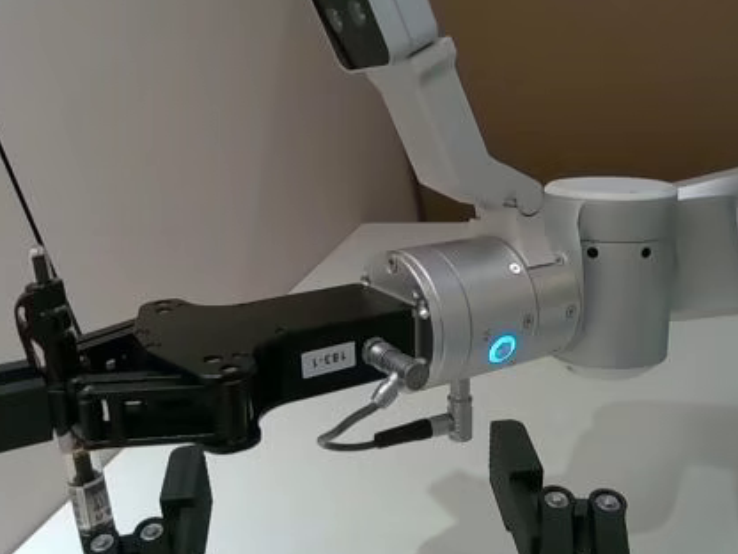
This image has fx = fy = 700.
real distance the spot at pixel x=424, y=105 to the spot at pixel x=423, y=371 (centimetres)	10
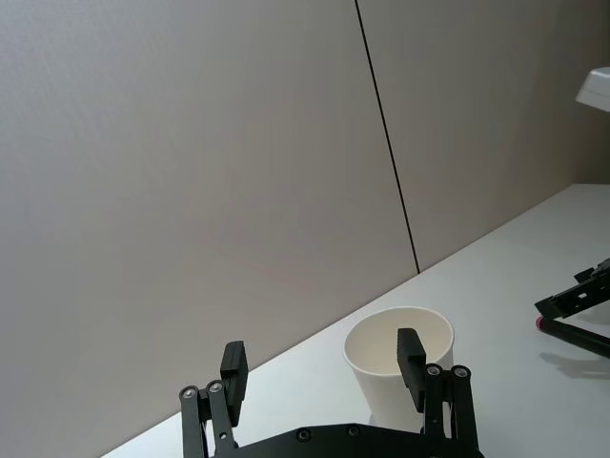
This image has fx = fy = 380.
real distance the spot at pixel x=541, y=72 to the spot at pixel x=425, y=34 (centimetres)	28
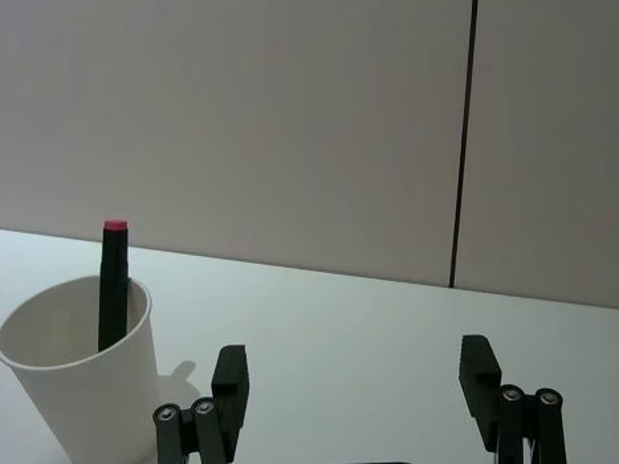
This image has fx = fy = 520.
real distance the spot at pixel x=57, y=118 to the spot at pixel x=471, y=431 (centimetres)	51
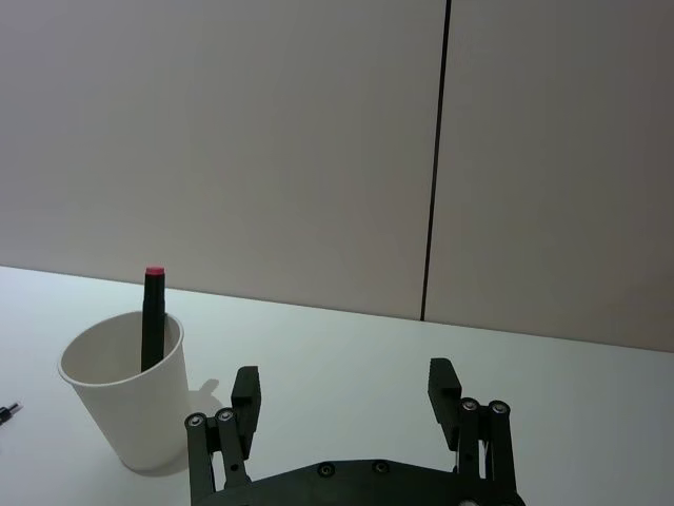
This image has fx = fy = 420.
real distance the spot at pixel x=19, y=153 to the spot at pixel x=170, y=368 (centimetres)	45
